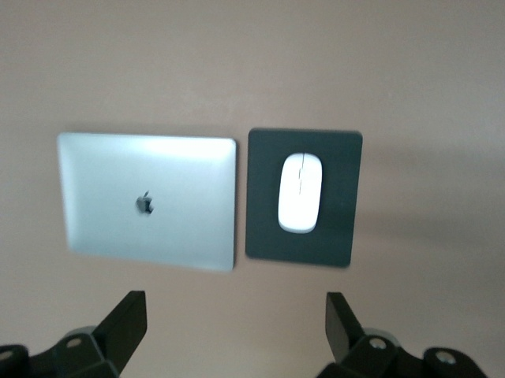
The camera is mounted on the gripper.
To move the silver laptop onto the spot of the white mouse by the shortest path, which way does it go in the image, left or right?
right
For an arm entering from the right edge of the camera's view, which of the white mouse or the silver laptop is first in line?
the white mouse
